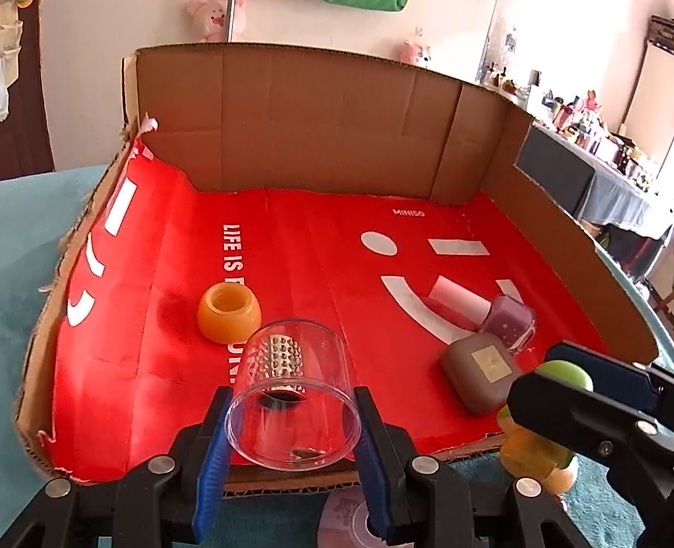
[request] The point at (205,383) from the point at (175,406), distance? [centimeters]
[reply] 2.1 centimeters
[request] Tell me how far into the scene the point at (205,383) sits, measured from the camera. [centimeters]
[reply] 16.5 centimeters
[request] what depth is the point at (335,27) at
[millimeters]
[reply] 1074 millimeters
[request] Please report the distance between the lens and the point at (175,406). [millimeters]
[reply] 147 millimeters
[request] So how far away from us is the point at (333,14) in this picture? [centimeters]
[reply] 103.8 centimeters
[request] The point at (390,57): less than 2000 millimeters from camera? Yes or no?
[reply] yes
